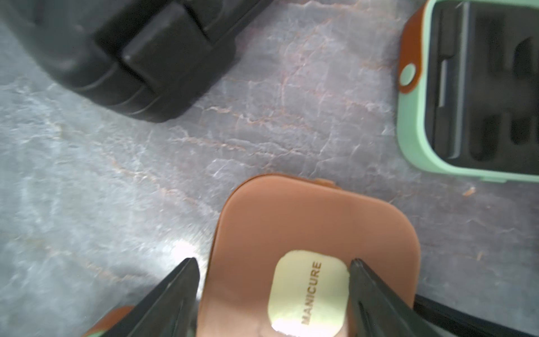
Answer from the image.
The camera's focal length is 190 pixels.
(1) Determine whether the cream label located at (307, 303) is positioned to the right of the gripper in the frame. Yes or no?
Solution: Yes
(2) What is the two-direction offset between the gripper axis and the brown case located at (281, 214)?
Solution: 5 mm right / 23 mm up.
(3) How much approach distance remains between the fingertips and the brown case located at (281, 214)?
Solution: Approx. 13 mm.
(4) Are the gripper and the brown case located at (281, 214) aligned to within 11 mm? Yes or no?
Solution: No
